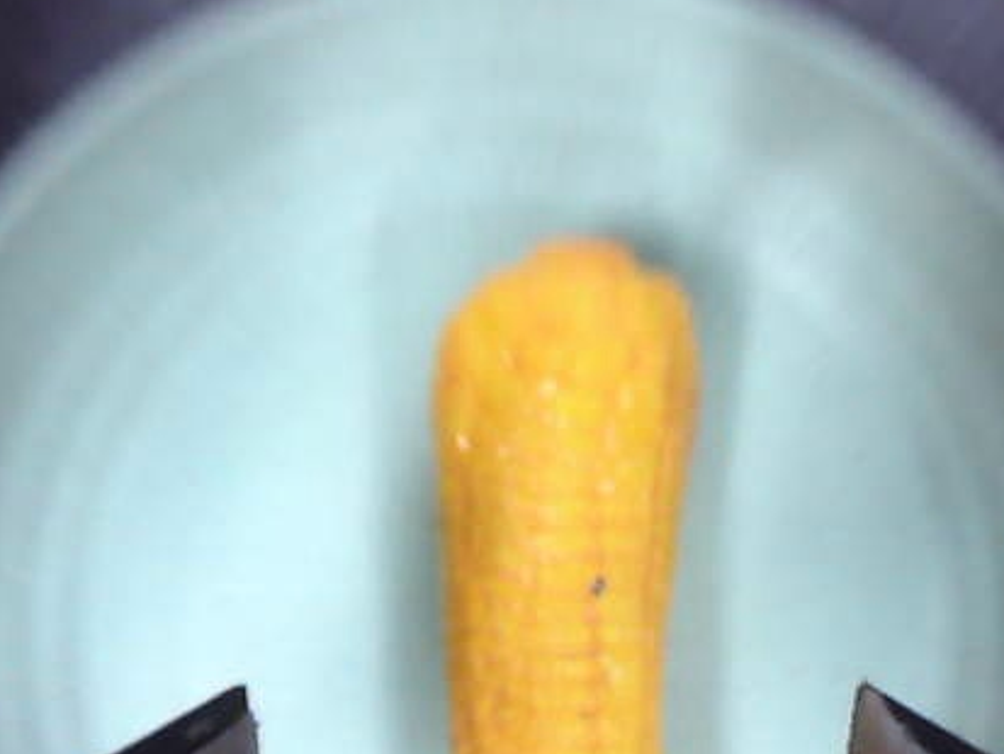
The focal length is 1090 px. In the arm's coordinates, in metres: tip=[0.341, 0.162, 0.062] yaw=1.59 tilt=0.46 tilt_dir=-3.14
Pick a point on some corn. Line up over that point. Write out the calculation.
Corn: at (553, 740)
Going straight down, the gripper lands at: (552, 698)
Error right in the picture ~ 0.001 m
Error up in the picture ~ -0.006 m
Picture right, in the arm's axes = (cos(yaw), sin(yaw)) = (cos(1.59), sin(1.59)) = (-0.019, 1.000)
Picture up, in the arm's axes = (-sin(yaw), cos(yaw)) = (-1.000, -0.019)
Move = error right * picture right + error up * picture up = 0.001 * (-0.019, 1.000) + (-0.006) * (-1.000, -0.019) = (0.006, 0.001) m
Goal = tip + move = (0.341, 0.162) + (0.006, 0.001) = (0.347, 0.163) m
Distance to move = sqrt(0.006**2 + 0.001**2) = 0.006 m
Lined up before moving (within 0.02 m)? 0.006 < 0.02, so yes
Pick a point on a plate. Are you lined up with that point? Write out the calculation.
Plate: at (79, 480)
Going straight down, the gripper lands at: (552, 698)
Error right in the picture ~ -0.080 m
Error up in the picture ~ 0.034 m
Picture right, in the arm's axes = (cos(yaw), sin(yaw)) = (cos(1.59), sin(1.59)) = (-0.019, 1.000)
Picture up, in the arm's axes = (-sin(yaw), cos(yaw)) = (-1.000, -0.019)
Move = error right * picture right + error up * picture up = -0.080 * (-0.019, 1.000) + 0.034 * (-1.000, -0.019) = (-0.032, -0.081) m
Goal = tip + move = (0.341, 0.162) + (-0.032, -0.081) = (0.309, 0.081) m
Distance to move = sqrt((-0.032)**2 + (-0.081)**2) = 0.087 m
Lined up (within 0.02 m)? 0.087 >= 0.02, so no
